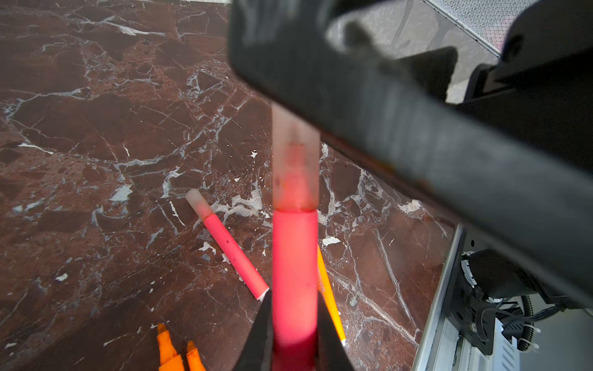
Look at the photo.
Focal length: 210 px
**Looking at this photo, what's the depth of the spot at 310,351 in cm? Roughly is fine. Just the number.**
7

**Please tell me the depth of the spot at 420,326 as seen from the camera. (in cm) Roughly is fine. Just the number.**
26

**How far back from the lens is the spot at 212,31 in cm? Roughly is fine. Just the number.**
43

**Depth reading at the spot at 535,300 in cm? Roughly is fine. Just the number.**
35

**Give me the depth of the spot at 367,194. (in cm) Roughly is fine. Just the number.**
35

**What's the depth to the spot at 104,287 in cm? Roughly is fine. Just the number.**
17

